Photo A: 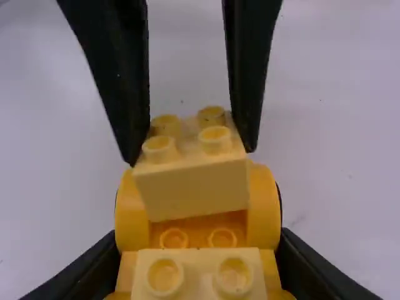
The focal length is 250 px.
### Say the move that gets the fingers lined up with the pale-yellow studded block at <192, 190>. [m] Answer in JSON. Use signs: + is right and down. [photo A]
{"right_m": -0.003, "down_m": -0.033}

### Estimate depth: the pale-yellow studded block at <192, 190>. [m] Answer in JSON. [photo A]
{"result_m": 0.070}

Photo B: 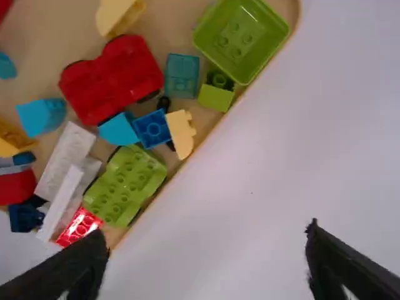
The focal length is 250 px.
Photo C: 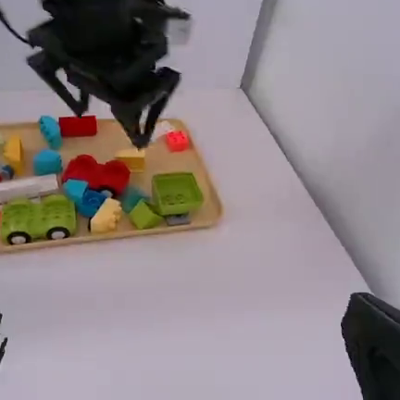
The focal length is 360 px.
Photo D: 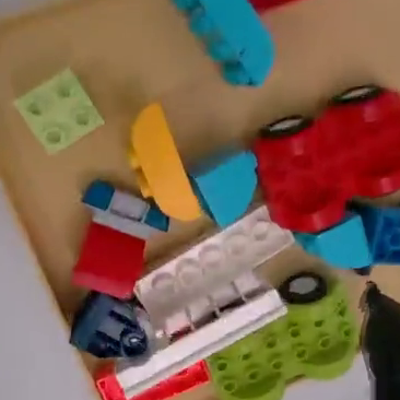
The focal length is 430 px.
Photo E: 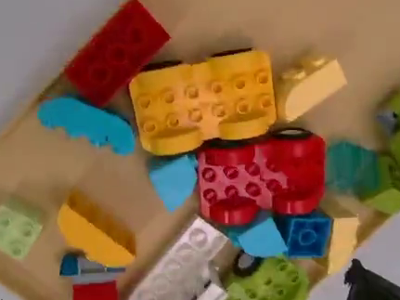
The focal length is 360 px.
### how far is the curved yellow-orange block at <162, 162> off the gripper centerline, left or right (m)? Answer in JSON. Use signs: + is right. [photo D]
{"right_m": -0.004}

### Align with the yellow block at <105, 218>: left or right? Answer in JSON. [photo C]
{"result": "left"}

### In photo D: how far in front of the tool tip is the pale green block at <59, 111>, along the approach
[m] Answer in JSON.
{"result_m": 0.131}

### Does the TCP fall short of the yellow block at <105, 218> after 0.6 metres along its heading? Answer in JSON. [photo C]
{"result": false}

